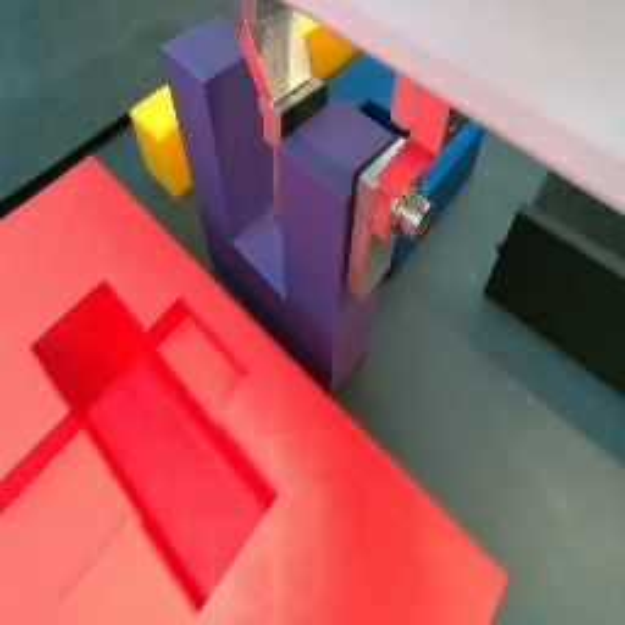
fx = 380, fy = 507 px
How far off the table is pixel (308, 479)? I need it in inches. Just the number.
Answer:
2
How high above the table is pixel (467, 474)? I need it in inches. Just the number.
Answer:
0
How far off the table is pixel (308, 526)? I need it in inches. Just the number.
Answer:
2
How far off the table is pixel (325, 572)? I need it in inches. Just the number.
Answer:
2
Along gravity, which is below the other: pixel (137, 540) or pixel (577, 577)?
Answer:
pixel (577, 577)
